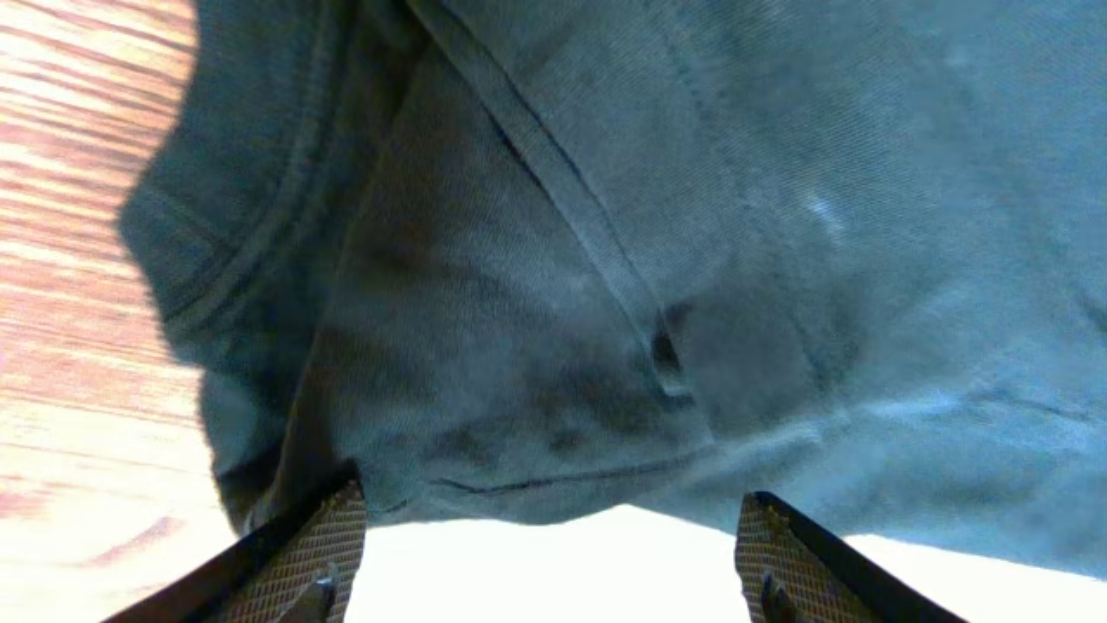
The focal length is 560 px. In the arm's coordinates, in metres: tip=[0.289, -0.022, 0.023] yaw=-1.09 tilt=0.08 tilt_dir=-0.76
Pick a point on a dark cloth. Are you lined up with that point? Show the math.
Dark cloth: at (585, 253)
Spot straight below the gripper: (543, 434)
Gap right in the image ≈ 0.008 m
Gap up in the image ≈ 0.037 m
Image right, in the arm's axes = (cos(yaw), sin(yaw)) = (cos(-1.09), sin(-1.09)) = (0.462, -0.887)
Image up, in the arm's axes = (-sin(yaw), cos(yaw)) = (0.887, 0.462)
Move = gap right × image right + gap up × image up = 0.008 × (0.462, -0.887) + 0.037 × (0.887, 0.462) = (0.037, 0.010) m
Goal = tip + move = (0.289, -0.022) + (0.037, 0.010) = (0.326, -0.012) m
Distance to move = √(0.037² + 0.010²) = 0.038 m
Lined up (within 0.02 m)? 0.038 ≥ 0.02, so no
